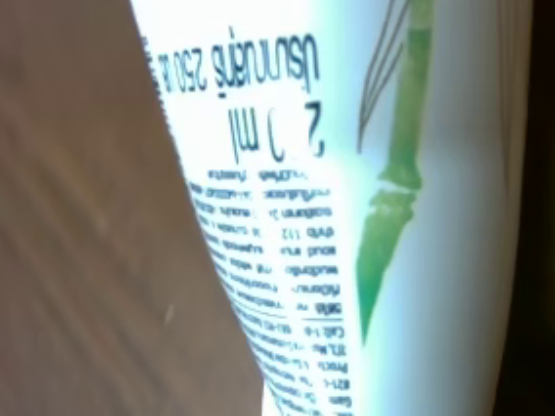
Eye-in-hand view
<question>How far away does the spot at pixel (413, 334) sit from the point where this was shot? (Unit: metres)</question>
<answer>About 0.06 metres.</answer>
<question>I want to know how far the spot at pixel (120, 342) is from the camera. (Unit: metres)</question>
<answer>About 0.19 metres.</answer>
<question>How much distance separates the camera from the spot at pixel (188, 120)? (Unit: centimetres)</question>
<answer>About 7 centimetres.</answer>
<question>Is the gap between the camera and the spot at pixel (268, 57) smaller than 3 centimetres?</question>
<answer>No.</answer>
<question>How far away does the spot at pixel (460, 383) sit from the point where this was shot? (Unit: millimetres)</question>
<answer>About 64 millimetres.</answer>
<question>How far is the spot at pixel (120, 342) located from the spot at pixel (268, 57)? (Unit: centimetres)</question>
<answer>About 14 centimetres.</answer>
